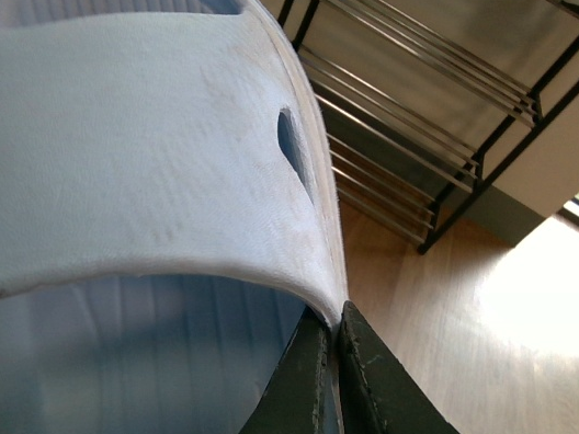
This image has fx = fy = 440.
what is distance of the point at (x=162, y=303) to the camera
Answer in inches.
6.0 in.
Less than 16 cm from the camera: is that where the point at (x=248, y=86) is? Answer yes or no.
Yes
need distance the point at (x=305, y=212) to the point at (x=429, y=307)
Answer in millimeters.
roughly 785 mm
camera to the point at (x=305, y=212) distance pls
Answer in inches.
About 3.5 in.
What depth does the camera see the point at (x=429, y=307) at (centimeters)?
About 81.1 cm.
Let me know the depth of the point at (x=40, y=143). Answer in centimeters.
About 7.9 cm from the camera.
